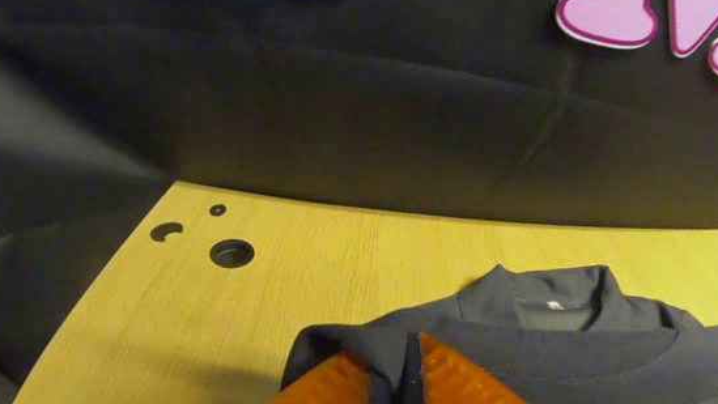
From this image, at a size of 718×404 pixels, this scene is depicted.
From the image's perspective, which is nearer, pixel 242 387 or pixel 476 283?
pixel 242 387

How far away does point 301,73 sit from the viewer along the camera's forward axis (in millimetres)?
396

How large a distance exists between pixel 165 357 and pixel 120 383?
0.059 m

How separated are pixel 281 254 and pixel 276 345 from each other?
5.66 inches

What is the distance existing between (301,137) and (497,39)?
248 millimetres

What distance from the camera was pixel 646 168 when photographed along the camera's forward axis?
44.8cm

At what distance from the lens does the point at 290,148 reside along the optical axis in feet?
1.601

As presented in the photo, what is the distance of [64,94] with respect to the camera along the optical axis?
1.390 feet

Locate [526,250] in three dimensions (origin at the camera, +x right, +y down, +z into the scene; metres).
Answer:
(0.226, 0.080, 0.537)

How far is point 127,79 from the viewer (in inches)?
16.08

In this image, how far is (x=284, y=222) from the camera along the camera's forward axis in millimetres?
550

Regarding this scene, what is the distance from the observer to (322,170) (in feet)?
1.699

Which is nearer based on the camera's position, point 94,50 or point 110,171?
point 94,50

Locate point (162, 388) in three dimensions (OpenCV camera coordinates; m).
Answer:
(-0.184, 0.201, 0.324)

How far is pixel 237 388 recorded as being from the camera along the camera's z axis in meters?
0.342

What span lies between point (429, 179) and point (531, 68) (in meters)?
0.204

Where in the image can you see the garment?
[597,353]

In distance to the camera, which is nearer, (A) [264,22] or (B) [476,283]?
(A) [264,22]
